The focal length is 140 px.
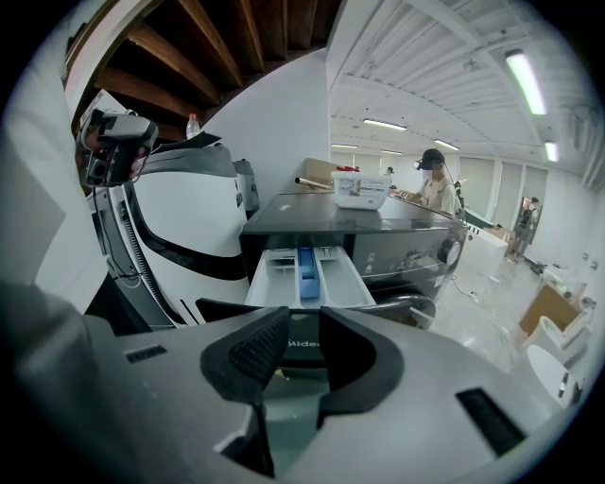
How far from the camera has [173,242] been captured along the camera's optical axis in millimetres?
333

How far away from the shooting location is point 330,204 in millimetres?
436

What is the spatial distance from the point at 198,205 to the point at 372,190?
49.1 centimetres

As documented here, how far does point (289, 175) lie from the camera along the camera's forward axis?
1479 mm

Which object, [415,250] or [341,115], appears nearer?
[415,250]

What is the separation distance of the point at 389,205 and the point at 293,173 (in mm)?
1273

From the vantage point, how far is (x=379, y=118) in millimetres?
2621

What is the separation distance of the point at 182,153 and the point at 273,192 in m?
1.257

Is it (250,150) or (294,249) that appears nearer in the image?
(294,249)

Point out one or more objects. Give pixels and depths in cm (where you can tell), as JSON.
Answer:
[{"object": "white box", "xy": [361, 189], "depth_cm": 35.0}, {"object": "person", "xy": [433, 185]}, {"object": "drawer", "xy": [304, 274], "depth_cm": 21.2}]

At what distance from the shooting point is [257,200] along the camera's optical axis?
1.257 metres

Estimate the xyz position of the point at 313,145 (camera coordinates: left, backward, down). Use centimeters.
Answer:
(-9.6, -137.7, -102.2)

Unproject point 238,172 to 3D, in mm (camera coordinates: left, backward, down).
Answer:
(490, -945, -496)

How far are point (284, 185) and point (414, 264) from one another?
4.869 ft

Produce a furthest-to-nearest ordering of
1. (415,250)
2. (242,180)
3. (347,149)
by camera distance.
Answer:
(347,149)
(242,180)
(415,250)

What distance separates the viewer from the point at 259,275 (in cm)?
20.5

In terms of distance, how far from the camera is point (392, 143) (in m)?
3.741

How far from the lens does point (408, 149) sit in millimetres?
3976
